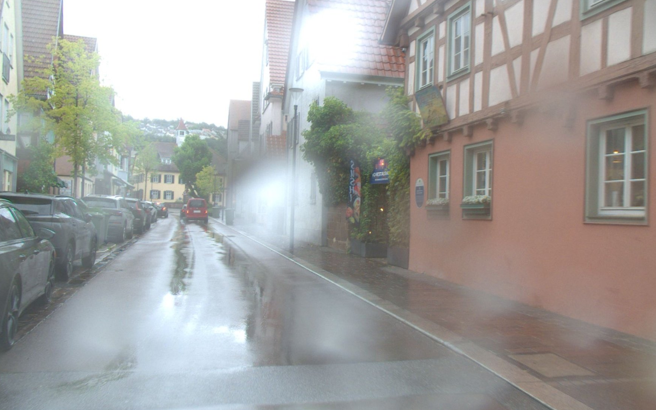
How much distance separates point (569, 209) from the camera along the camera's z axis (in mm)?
8387

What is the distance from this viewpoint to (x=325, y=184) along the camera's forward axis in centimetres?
1984

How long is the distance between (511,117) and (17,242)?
7.54 metres

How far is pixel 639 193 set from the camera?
7.52 meters

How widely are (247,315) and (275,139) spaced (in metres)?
27.3

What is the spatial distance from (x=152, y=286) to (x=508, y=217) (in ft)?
20.5

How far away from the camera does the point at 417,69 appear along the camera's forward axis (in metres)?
13.3

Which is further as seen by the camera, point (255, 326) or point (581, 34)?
point (581, 34)

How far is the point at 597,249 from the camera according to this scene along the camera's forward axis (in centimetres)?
783

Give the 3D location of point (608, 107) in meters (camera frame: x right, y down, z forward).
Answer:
(3.60, -1.19, 7.71)

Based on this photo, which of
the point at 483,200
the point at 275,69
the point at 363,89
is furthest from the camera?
the point at 275,69

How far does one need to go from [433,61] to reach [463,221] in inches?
136

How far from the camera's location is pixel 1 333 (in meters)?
5.24

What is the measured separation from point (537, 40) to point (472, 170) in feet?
9.47

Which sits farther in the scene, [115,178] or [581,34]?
[115,178]

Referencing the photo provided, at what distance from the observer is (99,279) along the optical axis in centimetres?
1175

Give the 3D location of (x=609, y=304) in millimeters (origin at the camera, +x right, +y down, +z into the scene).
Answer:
(3546, 1193, 7591)

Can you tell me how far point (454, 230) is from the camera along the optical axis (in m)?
11.8

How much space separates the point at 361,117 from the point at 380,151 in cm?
343

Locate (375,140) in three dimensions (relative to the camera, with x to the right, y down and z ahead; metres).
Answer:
(1.40, -1.83, 17.94)

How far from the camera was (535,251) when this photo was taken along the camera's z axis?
30.0 ft

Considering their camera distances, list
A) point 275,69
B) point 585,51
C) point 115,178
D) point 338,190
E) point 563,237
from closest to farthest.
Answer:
point 585,51
point 563,237
point 338,190
point 275,69
point 115,178

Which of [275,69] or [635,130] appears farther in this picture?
[275,69]
